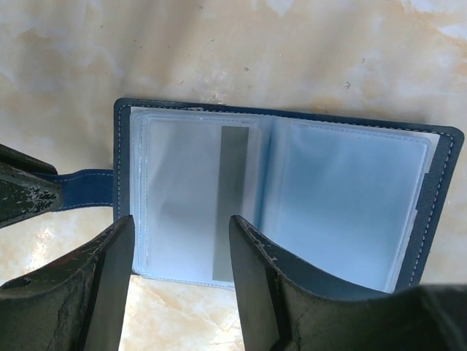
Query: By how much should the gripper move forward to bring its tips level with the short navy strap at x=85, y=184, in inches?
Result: 0.9 inches from the fingertips.
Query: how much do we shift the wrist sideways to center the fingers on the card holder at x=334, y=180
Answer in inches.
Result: 2.7 inches right to line up with the card holder at x=334, y=180.
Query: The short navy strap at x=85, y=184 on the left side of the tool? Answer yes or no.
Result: yes
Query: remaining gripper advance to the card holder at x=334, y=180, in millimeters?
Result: Around 8 millimeters forward.
